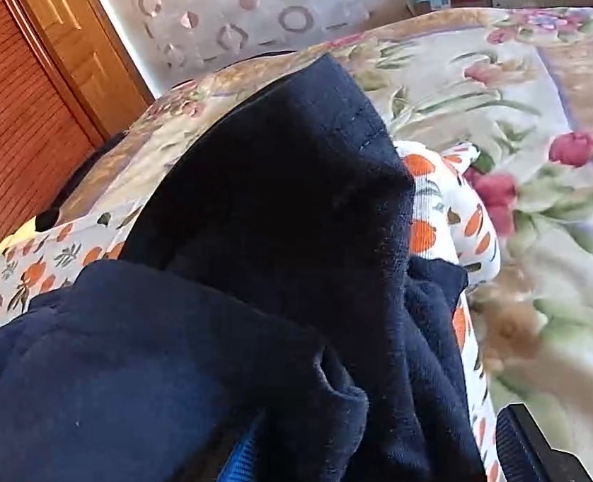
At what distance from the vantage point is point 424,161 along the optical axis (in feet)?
0.666

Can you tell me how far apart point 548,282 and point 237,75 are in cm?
109.6

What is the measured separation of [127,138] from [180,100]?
0.641 feet

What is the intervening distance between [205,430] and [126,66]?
90.30 inches

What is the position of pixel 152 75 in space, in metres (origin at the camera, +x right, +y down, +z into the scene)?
(-0.790, -0.882, 2.131)

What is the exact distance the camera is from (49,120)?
3.689ft

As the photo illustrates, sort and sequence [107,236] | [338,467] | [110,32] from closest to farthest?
1. [338,467]
2. [107,236]
3. [110,32]

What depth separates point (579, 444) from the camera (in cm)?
28.4

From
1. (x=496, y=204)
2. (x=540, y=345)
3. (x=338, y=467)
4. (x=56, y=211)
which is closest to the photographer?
(x=338, y=467)

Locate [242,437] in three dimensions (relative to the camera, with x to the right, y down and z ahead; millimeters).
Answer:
(-14, 44, 93)

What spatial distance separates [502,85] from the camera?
2.316ft

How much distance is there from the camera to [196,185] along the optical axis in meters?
0.128

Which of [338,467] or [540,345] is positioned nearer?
[338,467]

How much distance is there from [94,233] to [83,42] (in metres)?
1.936

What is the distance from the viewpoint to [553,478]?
66 millimetres

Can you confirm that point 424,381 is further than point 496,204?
No

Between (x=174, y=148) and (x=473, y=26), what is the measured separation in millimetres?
775

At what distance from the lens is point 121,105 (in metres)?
1.987

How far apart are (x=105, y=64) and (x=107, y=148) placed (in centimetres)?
96.8

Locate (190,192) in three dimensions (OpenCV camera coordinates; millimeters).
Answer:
(-32, -15, 129)

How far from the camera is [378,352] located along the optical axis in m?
0.104

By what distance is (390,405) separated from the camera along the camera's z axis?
0.101 metres

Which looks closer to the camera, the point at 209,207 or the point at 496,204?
the point at 209,207
